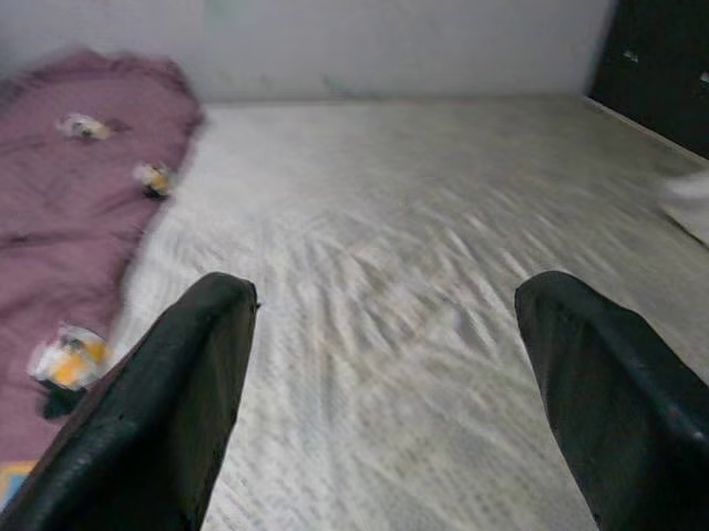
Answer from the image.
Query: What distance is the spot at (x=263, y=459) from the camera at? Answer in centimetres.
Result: ~45.3 cm.
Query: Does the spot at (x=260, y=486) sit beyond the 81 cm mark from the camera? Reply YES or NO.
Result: NO.
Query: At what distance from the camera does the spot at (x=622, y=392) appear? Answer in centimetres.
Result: ~6.8 cm.
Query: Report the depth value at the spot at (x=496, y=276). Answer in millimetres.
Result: ~699 mm.
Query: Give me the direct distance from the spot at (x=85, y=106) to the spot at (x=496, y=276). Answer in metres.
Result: ~1.026 m.
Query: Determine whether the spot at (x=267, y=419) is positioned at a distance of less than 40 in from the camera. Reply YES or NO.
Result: YES.
